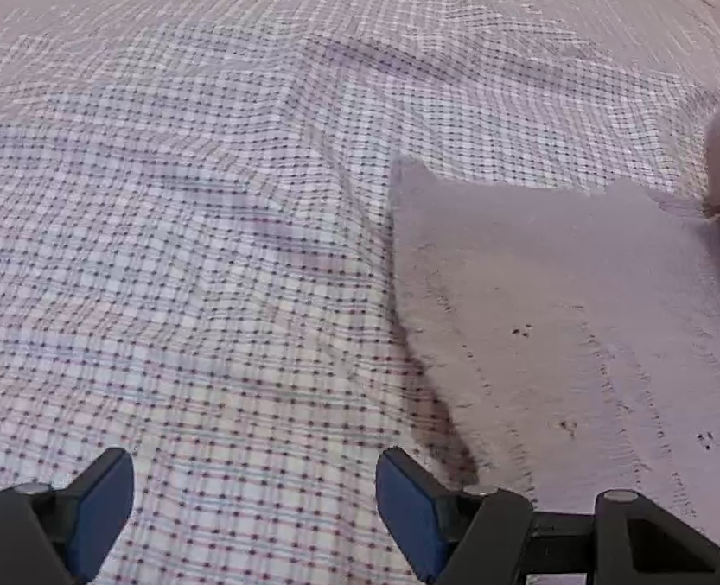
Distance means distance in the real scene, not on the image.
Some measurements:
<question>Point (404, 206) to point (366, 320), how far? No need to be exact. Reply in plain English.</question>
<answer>About 7 cm apart.</answer>
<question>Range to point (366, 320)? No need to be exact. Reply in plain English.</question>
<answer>Approximately 27 cm.</answer>
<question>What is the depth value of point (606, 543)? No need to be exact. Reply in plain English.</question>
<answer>8 cm.</answer>
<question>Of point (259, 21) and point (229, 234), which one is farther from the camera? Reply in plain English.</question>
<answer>Point (259, 21) sits farther back.</answer>
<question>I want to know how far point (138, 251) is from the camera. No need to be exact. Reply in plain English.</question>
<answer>Roughly 28 cm.</answer>
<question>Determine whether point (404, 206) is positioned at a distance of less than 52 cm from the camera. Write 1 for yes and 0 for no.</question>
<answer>1</answer>
